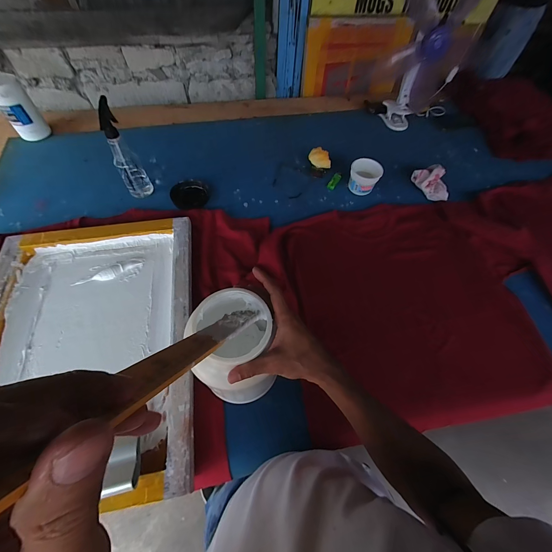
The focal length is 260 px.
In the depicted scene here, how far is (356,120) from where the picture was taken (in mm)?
1123

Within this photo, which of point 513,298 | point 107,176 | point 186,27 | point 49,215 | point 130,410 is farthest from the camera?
point 186,27

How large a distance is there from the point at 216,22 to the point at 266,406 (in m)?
1.325

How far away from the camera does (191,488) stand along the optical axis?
17.78 inches

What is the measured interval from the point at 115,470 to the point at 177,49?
4.448 ft

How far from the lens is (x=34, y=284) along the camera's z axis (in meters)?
0.651

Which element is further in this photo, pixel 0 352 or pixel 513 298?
pixel 513 298

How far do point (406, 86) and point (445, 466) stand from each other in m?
1.119

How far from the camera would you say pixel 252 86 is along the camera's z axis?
117.5 centimetres

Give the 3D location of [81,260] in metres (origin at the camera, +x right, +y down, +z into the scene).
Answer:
(-0.508, -0.041, 0.687)

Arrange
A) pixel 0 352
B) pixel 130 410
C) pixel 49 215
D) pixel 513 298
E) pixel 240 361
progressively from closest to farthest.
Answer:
pixel 130 410, pixel 240 361, pixel 0 352, pixel 513 298, pixel 49 215

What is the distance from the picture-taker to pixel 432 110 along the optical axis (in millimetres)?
1073

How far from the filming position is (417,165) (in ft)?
3.292

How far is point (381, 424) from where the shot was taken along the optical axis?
1.194 ft

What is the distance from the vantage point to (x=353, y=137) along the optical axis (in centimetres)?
115.9

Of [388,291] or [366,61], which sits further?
[366,61]

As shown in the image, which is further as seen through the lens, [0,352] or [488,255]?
[488,255]

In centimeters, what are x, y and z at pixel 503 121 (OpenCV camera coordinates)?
(83.2, -56.7, 95.3)

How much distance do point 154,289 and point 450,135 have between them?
47.18 inches

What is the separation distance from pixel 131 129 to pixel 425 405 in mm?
1248

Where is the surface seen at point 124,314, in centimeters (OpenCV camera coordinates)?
(-35.3, 9.0, 61.4)

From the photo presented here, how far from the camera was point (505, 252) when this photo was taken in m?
0.703

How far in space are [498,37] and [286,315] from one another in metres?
1.833
